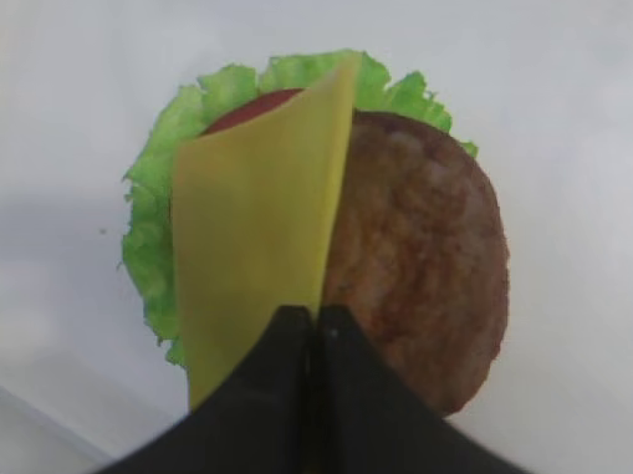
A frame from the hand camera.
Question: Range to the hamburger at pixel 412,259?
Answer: The hamburger at pixel 412,259 sits 16.4 cm from the camera.

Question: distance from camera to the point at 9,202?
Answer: Along the camera's viewing axis, the point at 9,202 is 23.6 cm out.

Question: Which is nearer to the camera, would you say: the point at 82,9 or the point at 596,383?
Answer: When the point at 82,9 and the point at 596,383 are compared by distance to the camera, the closer is the point at 596,383.

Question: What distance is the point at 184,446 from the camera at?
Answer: The point at 184,446 has a depth from the camera of 6.8 cm.

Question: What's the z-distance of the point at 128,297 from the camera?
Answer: The camera sees the point at 128,297 at a depth of 22.8 cm.

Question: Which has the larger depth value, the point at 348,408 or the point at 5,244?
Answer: Ranking the point at 348,408 and the point at 5,244 by depth, the farther comes out as the point at 5,244.

